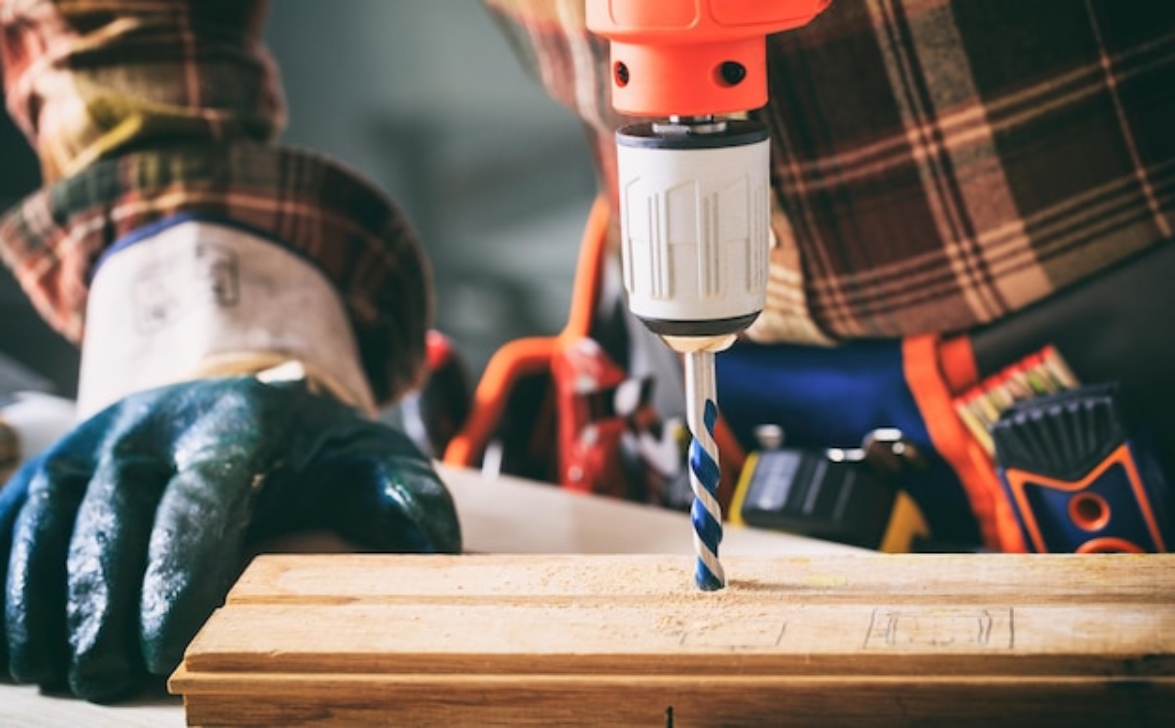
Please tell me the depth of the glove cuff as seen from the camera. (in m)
From the viewpoint of this photo, the glove cuff is 0.957m away.
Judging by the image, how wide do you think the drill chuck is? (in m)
The real width of the drill chuck is roughly 0.042m.
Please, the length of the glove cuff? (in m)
The estimated length of the glove cuff is 0.105m.
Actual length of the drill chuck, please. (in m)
From one end to the other, the drill chuck is roughly 0.065m.
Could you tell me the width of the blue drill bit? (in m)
In reality, the blue drill bit is 0.009m wide.
